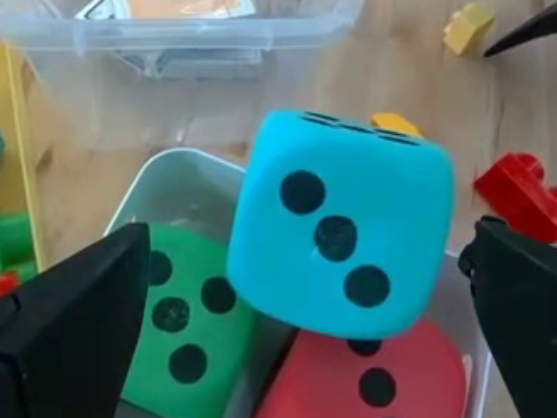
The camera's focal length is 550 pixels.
Suppose someone mistakenly exchanged the positions of the teal die seen at (337, 225) and the green die seen at (181, 330). Would the teal die seen at (337, 225) end up on the left or right of the green die seen at (181, 330) from this camera's view?
left
Is it wrong to say that the green die seen at (181, 330) sits left of the teal die seen at (337, 225) from the camera's point of view?
no
